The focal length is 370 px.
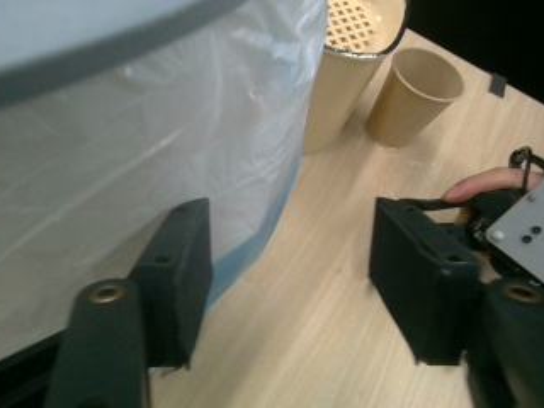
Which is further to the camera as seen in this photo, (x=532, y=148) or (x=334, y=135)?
(x=532, y=148)

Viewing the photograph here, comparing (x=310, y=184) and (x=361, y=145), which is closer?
(x=310, y=184)

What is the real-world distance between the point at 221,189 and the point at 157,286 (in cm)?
4.4

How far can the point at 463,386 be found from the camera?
0.956 feet

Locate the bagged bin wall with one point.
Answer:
(107, 186)

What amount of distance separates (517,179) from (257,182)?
234 mm

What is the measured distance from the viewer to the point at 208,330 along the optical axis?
27.0cm

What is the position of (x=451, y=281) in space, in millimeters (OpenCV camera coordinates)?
(34, 15, 72)

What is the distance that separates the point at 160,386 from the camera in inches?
9.66

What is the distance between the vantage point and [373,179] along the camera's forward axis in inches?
14.83

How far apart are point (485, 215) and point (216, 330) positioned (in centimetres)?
21.2

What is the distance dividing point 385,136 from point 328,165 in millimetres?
74

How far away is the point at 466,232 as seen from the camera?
0.28 metres

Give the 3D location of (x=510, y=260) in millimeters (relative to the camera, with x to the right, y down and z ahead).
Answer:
(148, 35, 233)

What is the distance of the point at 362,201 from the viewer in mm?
360

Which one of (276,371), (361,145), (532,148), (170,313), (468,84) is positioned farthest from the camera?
(468,84)

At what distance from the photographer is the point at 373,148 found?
0.40 metres

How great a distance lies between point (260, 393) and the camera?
0.846 ft
